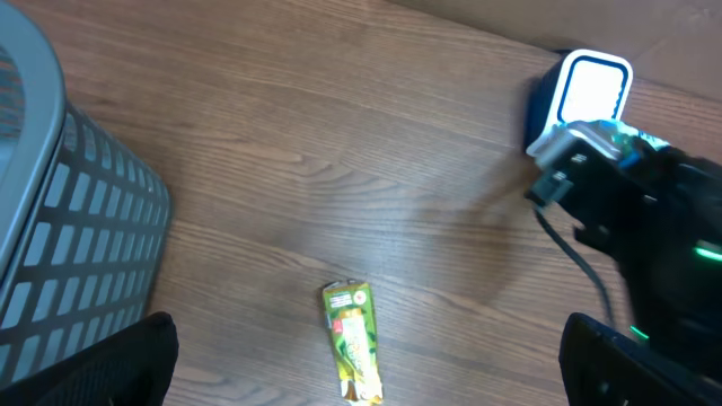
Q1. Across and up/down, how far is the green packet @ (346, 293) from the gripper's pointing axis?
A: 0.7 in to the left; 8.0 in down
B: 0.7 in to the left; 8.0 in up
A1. A

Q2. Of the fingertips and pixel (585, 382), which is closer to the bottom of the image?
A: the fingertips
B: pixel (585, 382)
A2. B

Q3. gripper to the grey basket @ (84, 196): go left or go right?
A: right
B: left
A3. B

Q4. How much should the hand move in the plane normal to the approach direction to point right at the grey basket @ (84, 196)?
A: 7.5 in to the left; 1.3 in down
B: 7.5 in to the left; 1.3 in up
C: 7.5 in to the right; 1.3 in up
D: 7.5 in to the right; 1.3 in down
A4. A

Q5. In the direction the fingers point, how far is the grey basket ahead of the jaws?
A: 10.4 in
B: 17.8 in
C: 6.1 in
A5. C

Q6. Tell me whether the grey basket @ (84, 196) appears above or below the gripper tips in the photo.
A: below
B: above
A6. B

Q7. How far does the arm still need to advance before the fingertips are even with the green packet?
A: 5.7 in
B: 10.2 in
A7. B

